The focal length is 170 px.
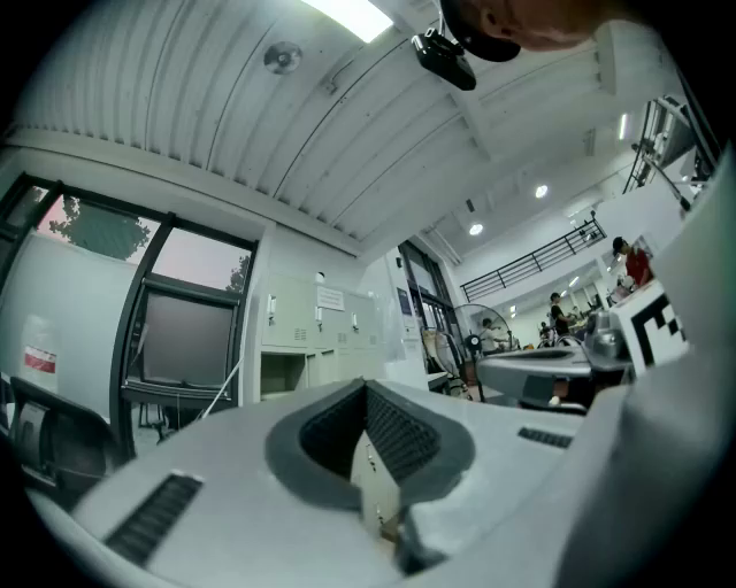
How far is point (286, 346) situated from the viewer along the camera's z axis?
0.833m

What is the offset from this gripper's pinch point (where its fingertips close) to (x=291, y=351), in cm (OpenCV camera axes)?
(-40.3, 25.2, 72.9)

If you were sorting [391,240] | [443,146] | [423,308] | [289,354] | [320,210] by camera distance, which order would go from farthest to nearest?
[423,308] → [391,240] → [320,210] → [443,146] → [289,354]

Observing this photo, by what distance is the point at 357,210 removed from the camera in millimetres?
1873

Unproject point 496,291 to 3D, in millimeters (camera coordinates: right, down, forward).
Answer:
(4593, -89, 5372)

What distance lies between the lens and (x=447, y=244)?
5.603m

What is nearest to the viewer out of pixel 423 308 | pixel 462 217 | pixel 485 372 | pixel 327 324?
pixel 485 372

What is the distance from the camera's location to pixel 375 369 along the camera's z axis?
1.196 meters

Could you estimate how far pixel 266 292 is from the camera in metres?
0.863

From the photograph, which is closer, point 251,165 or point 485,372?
point 485,372

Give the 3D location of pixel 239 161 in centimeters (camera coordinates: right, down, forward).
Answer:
(-111.9, -116.6, 109.5)

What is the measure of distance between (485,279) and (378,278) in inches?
206.45

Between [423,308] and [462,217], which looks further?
[462,217]

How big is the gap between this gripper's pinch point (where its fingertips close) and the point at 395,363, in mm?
1296

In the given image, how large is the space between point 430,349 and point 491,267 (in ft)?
16.220

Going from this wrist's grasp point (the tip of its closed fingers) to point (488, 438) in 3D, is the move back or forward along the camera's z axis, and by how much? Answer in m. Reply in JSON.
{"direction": "back", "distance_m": 0.070}

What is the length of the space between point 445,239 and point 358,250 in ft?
15.258

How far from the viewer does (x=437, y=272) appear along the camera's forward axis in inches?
233.92

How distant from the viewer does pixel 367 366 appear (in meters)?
1.154

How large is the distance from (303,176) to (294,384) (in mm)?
1733

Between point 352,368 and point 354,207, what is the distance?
5.373 feet

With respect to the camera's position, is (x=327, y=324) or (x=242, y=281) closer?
(x=327, y=324)

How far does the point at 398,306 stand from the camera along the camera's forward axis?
2612 mm

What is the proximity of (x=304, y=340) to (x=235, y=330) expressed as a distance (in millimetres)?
805

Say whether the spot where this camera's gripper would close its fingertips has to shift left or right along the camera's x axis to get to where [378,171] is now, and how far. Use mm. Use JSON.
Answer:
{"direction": "right", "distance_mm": 103}

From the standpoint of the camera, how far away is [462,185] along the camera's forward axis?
1355 mm

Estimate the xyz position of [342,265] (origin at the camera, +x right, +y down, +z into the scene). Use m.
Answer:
(-0.309, -0.341, 2.091)
